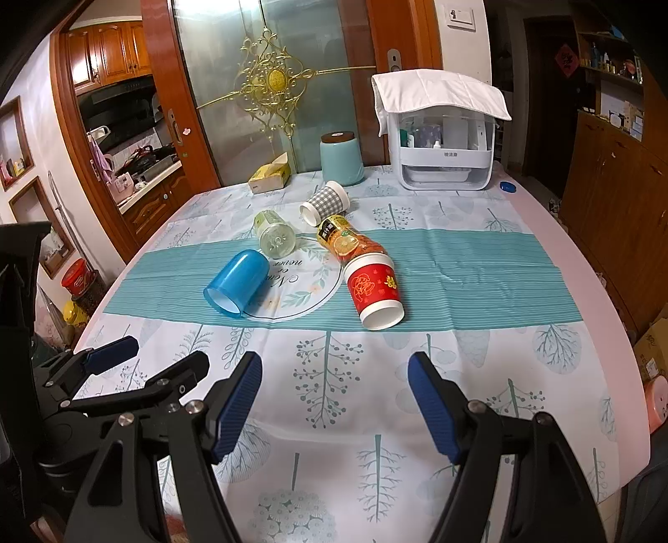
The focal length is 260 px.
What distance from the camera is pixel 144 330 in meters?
0.374

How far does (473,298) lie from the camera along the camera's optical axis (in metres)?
0.329

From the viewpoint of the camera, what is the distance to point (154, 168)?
133.9 cm

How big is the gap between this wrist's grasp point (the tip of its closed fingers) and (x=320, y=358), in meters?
0.182

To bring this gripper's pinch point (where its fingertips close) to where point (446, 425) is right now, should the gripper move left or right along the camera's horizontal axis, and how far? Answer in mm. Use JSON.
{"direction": "right", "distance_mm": 38}

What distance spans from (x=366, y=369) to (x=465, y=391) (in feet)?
0.391

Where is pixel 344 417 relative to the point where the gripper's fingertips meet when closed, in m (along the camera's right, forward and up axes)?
(0.009, 0.118, -0.101)

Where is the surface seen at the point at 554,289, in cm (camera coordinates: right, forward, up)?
(36.3, 30.7, -0.3)

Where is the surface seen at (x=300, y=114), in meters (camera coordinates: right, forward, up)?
(-0.106, 0.660, 0.540)

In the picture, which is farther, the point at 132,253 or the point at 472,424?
the point at 132,253

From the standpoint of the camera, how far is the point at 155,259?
546 millimetres

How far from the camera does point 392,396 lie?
0.838 ft

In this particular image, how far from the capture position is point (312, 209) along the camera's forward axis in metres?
0.475

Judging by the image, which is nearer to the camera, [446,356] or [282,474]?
[282,474]

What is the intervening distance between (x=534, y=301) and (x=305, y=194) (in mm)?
572

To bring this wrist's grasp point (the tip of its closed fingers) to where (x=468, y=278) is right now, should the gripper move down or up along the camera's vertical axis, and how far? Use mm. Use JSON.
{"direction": "up", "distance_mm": 50}

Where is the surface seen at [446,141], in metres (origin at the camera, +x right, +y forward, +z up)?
(0.264, 0.488, 0.343)

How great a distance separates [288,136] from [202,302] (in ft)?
1.969

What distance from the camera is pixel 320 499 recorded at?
18.4 cm

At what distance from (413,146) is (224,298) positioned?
48.8cm

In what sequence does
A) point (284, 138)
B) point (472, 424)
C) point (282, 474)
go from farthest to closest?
1. point (284, 138)
2. point (282, 474)
3. point (472, 424)

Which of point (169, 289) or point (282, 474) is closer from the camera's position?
point (282, 474)

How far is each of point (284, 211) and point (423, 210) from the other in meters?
0.319

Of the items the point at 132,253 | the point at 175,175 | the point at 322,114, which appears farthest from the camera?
the point at 175,175

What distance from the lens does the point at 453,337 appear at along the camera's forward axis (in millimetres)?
292

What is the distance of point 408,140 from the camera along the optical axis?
48.6 centimetres

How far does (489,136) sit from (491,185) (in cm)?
16.3
